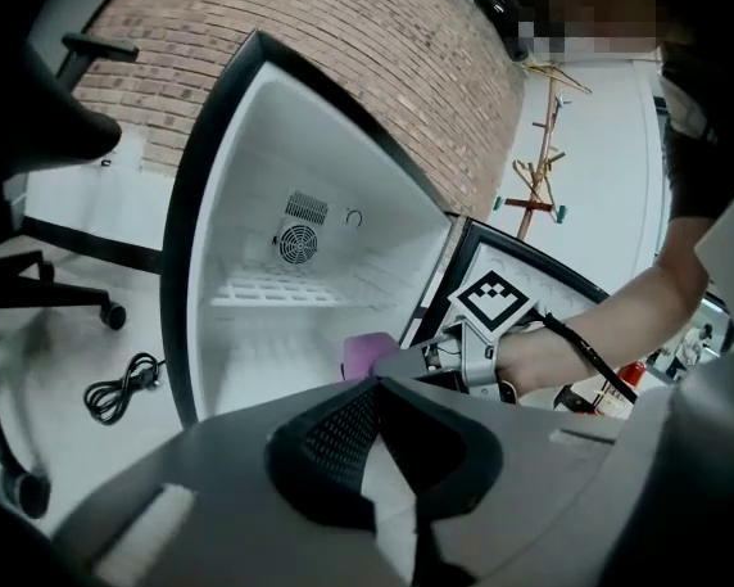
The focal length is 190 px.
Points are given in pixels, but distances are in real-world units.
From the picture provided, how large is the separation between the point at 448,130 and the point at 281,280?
46.86 inches

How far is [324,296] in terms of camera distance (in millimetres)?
301

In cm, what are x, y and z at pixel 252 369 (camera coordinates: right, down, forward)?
(-23.4, 15.5, 35.5)

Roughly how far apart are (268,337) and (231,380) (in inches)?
5.93

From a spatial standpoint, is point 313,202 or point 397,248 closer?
point 313,202

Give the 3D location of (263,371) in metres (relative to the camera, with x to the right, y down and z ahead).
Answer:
(-0.213, 0.161, 0.363)

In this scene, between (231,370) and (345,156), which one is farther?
(231,370)

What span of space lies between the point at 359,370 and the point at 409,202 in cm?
27.5

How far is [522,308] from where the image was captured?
0.144 meters

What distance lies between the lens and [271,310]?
0.423 m

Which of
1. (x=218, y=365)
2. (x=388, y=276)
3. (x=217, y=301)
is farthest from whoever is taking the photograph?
(x=388, y=276)

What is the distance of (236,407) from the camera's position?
0.264 metres

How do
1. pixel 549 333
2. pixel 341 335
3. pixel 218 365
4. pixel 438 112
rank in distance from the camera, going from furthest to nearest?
1. pixel 438 112
2. pixel 341 335
3. pixel 218 365
4. pixel 549 333

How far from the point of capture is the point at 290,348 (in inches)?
18.33

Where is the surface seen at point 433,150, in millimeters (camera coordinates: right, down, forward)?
(344, -760, 852)

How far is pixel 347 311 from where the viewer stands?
20.69 inches

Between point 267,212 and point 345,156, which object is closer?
point 345,156

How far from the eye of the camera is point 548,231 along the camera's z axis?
903mm

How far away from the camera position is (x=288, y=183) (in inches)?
12.51

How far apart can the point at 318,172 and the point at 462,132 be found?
1.130 m

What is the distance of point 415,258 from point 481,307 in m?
0.248

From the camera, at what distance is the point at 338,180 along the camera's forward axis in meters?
0.330

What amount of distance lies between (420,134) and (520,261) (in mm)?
878
